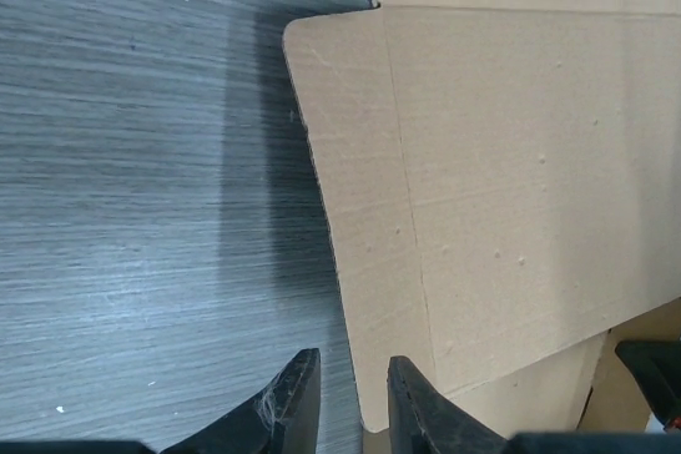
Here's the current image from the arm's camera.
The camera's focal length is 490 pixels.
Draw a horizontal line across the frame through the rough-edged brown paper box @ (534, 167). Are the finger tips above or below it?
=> below
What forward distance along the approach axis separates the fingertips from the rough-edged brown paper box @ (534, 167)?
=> 13.1 centimeters
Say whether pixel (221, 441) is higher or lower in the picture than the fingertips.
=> lower
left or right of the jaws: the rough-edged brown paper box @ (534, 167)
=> right
